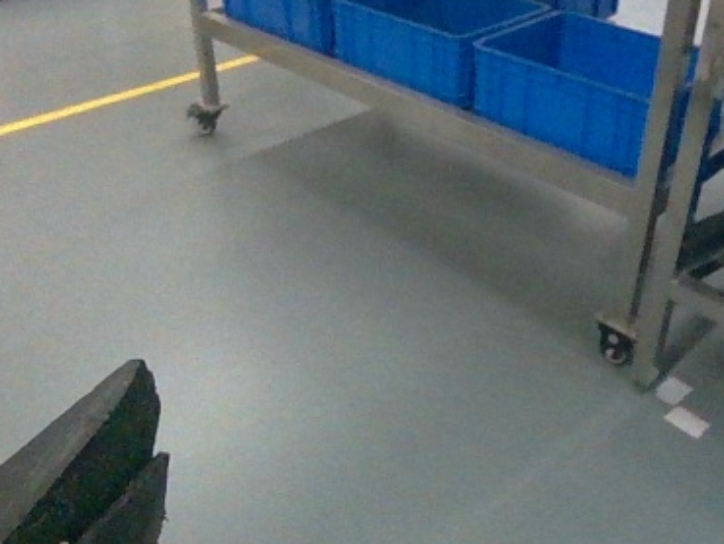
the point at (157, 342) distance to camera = 168 cm
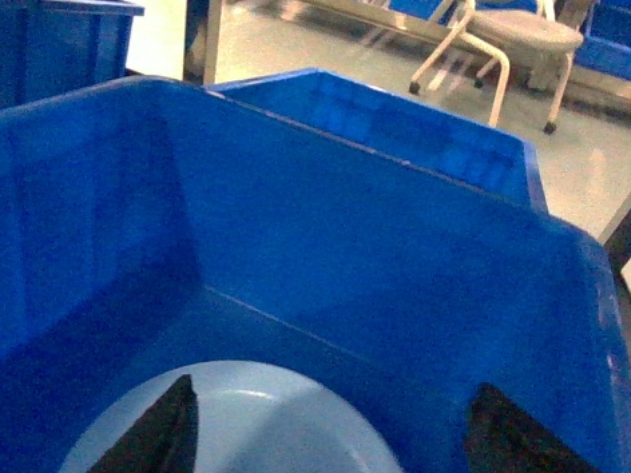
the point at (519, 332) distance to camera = 36 cm
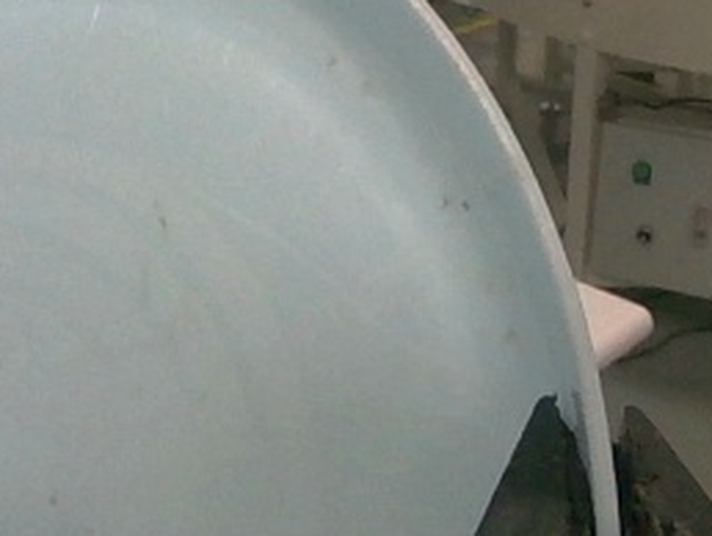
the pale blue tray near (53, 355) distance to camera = 14 cm
